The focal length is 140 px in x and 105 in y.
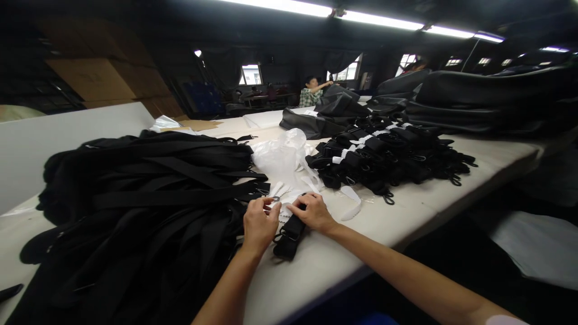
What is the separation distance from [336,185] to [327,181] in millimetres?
33

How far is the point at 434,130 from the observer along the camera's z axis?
1.548 ft

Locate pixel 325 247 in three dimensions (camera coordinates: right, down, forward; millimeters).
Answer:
(77, 249, 305)

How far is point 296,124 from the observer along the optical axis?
3.212 feet

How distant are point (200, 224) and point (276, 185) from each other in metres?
0.257

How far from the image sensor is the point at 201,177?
0.355 metres

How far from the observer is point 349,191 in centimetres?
44.1

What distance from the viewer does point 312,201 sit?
1.074 ft

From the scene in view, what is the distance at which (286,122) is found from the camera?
1097 millimetres

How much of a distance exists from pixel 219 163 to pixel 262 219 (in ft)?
1.003

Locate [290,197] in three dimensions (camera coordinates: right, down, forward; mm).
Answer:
(1, 149, 438)

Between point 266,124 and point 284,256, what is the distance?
1.170m

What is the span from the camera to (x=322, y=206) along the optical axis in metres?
0.323

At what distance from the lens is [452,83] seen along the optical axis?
2.395 ft

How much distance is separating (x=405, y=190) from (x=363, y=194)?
0.146 m

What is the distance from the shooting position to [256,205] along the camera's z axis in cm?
30.6

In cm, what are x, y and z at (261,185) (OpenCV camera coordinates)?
(-9.3, 10.4, 46.1)

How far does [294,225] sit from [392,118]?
2.000 ft
